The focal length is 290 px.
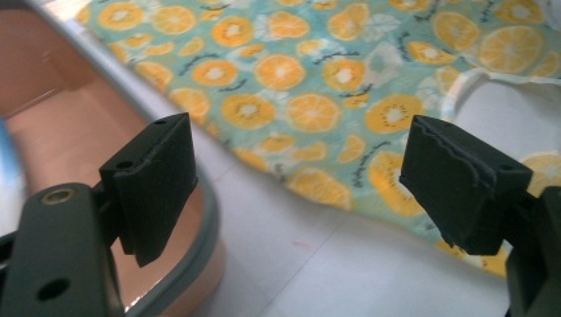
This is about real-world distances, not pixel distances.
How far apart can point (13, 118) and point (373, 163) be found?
1.012 feet

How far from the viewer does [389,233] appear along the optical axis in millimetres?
201

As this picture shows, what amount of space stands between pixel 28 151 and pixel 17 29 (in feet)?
0.319

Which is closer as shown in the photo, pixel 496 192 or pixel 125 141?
pixel 496 192

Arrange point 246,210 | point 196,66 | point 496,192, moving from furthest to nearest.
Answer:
point 196,66 > point 246,210 > point 496,192

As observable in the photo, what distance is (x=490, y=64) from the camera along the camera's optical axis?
0.930 ft

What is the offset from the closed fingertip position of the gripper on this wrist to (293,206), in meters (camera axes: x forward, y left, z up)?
(0.104, -0.004, -0.040)

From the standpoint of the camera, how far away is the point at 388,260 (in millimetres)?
191

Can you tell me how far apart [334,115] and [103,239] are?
211 mm

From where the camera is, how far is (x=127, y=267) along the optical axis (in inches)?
7.49

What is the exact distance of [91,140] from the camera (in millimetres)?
241

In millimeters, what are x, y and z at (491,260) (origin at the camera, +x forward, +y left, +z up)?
(181, -134, -65)

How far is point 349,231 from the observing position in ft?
0.663

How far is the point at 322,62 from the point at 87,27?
10.15 inches

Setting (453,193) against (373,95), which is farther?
(373,95)

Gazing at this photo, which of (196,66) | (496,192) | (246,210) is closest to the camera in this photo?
(496,192)

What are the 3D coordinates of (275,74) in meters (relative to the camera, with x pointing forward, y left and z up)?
(0.278, 0.005, 0.082)

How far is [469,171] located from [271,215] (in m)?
0.150

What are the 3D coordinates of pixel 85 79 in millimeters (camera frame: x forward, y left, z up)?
(260, 179, 72)

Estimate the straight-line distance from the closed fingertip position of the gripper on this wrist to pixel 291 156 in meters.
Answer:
0.105

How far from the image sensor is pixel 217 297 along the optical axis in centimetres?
18.0

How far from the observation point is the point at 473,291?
0.181 meters

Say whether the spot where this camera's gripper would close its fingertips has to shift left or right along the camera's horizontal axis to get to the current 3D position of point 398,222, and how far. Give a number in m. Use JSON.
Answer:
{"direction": "right", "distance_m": 0.068}

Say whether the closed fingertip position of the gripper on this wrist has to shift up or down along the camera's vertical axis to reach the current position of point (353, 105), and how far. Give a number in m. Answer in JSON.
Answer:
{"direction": "up", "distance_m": 0.043}

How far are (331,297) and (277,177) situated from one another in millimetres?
86

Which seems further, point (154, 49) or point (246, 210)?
point (154, 49)

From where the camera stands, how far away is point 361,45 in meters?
0.297
